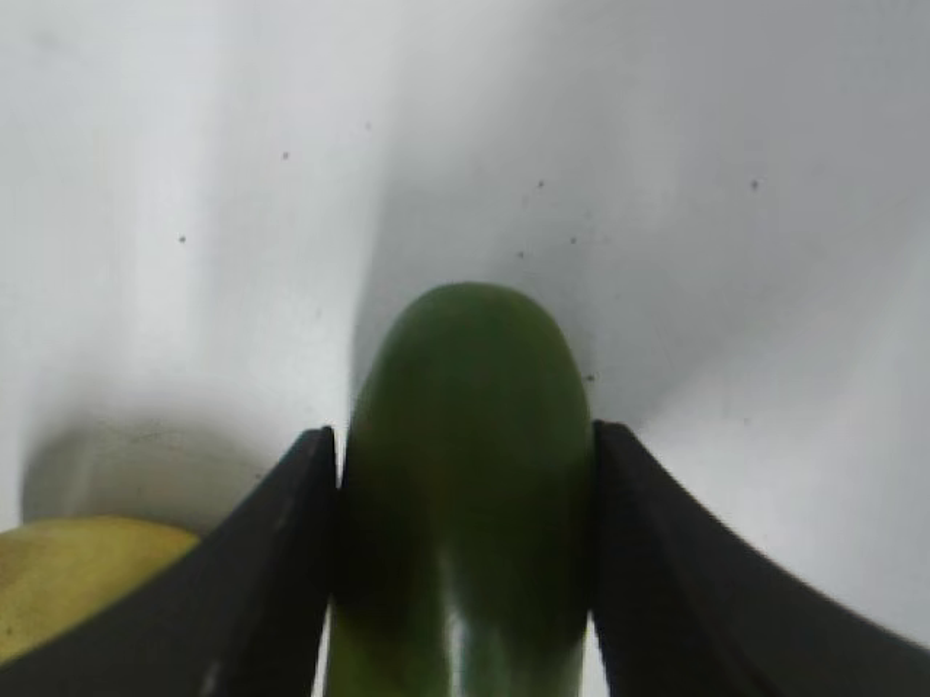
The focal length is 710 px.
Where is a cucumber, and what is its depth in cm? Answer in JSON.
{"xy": [462, 591], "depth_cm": 9.6}
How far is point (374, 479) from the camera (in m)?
0.11
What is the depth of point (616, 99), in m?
0.12
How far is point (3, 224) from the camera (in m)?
0.14
